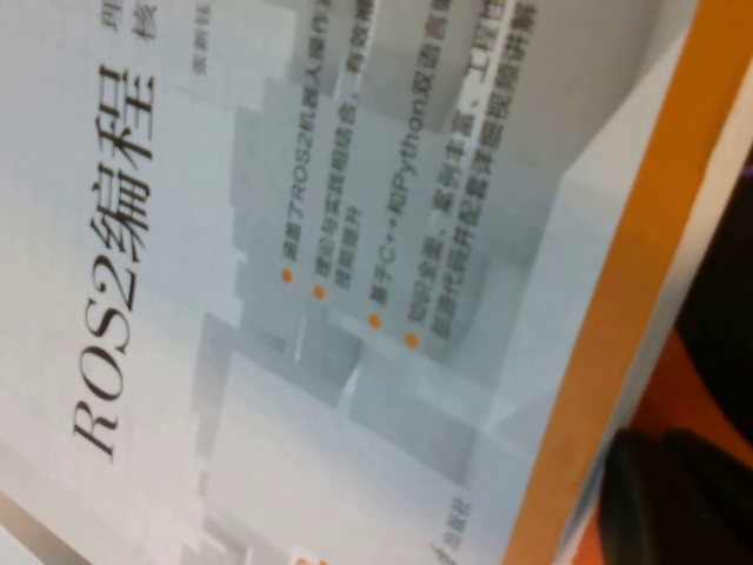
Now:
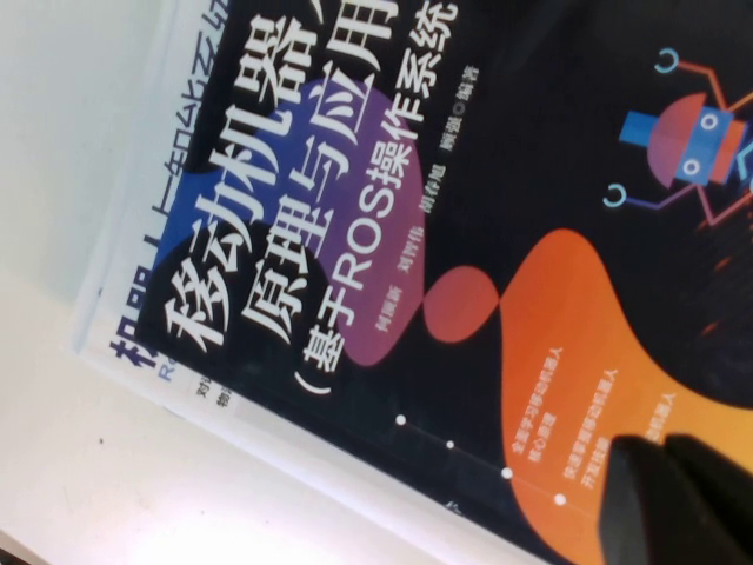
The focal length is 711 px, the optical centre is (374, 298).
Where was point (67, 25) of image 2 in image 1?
out of view
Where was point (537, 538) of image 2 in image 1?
out of view
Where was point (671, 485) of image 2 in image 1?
on the gripper
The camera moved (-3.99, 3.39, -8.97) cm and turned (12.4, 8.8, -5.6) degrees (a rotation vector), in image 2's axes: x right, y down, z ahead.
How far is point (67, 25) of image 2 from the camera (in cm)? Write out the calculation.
Same point in image 1: out of view, so can't triangulate
Depth by eye: about 38.8 cm
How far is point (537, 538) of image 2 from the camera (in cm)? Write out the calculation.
Same point in image 1: out of view, so can't triangulate
Depth by eye: about 21.0 cm
